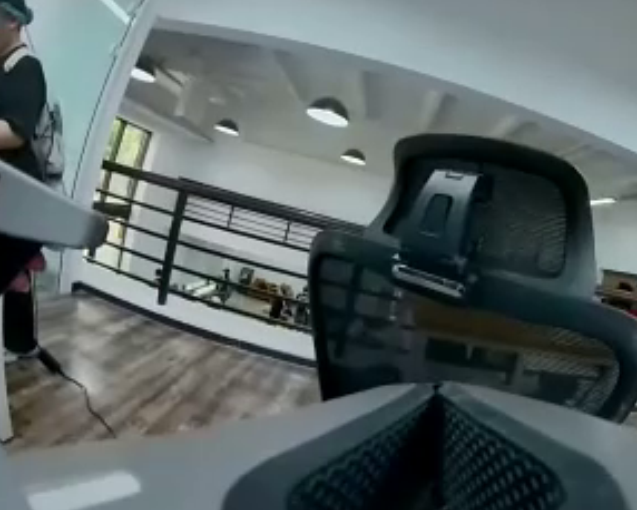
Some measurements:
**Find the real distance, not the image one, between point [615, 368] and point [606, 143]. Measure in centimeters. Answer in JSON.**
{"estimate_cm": 260.2}

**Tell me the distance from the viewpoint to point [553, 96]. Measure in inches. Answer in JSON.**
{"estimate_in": 73.6}

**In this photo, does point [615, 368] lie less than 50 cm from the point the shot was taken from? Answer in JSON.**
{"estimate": true}

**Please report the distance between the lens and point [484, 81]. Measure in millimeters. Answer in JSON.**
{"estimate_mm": 1976}

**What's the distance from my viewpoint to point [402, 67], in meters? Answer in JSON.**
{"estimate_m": 2.078}

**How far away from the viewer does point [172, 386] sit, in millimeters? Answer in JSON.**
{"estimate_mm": 1726}

